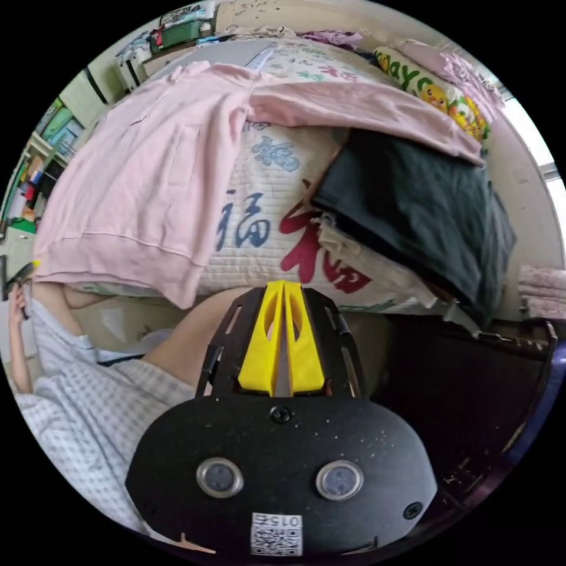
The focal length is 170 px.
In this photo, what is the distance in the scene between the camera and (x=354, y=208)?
186 millimetres

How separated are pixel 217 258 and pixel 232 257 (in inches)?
0.90

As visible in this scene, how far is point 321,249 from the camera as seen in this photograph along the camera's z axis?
0.245 meters

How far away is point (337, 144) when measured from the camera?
0.828 ft

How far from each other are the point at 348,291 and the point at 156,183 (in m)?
0.363

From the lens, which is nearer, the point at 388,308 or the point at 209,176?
the point at 209,176

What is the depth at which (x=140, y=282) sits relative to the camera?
20.6 centimetres

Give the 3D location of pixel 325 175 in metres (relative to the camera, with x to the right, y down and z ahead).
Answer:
(0.057, -0.155, 0.197)

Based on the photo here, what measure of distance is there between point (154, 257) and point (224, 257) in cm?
10.6

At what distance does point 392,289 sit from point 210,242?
1.048ft

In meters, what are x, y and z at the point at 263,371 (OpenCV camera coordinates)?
(-0.008, 0.035, 0.063)

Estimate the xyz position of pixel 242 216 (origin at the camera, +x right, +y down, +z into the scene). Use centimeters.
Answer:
(-6.1, -10.2, 22.6)

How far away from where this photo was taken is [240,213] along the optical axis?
0.740 ft

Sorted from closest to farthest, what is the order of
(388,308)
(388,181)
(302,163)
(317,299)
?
(317,299) → (388,181) → (302,163) → (388,308)

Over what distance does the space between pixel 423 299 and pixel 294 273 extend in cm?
26.5

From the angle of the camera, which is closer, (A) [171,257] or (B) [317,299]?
(B) [317,299]

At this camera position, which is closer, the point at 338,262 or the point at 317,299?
the point at 317,299

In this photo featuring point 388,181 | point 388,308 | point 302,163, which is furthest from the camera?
point 388,308

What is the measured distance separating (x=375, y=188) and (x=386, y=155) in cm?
6.8

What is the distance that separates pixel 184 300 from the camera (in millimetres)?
229

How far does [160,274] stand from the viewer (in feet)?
0.679

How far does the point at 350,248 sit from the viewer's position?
0.764ft

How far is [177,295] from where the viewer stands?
0.742 ft
